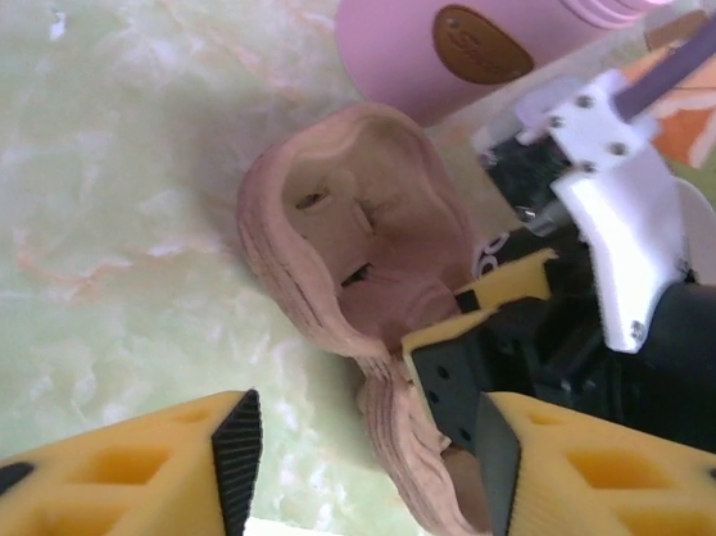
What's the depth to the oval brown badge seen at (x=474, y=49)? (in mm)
247

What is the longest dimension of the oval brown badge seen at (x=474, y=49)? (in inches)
2.1

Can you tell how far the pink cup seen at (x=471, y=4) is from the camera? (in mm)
230

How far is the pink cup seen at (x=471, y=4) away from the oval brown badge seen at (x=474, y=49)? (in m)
0.023

